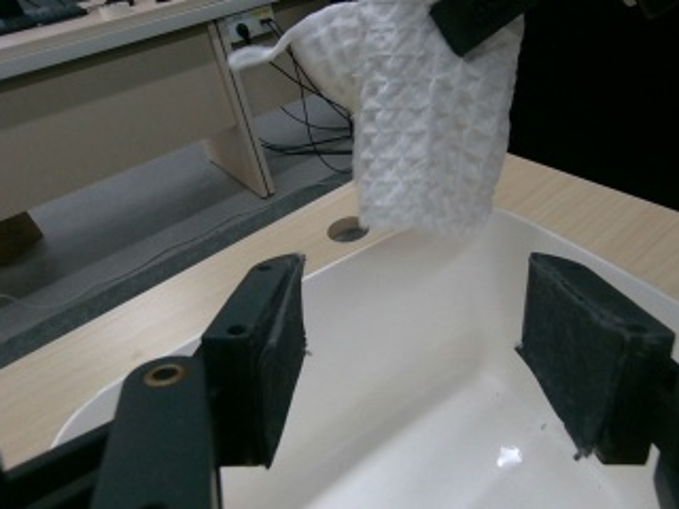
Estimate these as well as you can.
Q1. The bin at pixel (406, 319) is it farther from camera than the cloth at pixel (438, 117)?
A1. Yes.

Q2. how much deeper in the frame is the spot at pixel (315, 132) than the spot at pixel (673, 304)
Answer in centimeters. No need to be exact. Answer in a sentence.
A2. It's 202 cm farther away.

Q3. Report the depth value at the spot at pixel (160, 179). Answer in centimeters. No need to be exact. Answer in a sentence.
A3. That's 230 cm.

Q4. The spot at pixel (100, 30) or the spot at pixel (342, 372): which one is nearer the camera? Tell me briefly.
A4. Looks like the spot at pixel (342, 372).

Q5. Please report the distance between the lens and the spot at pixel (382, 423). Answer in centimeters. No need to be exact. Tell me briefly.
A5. About 34 cm.

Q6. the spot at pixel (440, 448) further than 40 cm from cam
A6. No.

